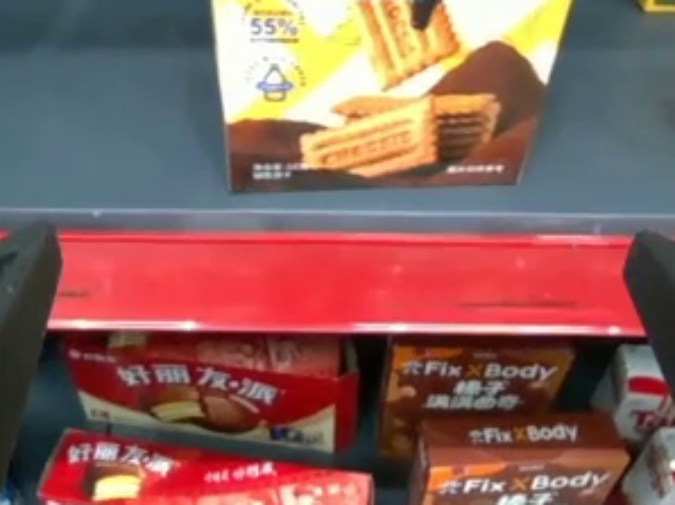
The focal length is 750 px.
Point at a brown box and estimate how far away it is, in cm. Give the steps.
Pixel: (513, 478)
Edges: (411, 495), (610, 490)
Apparent size = sqrt((610 - 411)**2 + (495 - 490)**2) = 199 px
Physical size ~ 14.0 cm
Depth = focal length * physical size / apparent size = 750 * 14.0 / 199 = 52.8 cm
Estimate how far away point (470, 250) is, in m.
0.288
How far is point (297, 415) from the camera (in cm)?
64.3
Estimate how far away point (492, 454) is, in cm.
49.8
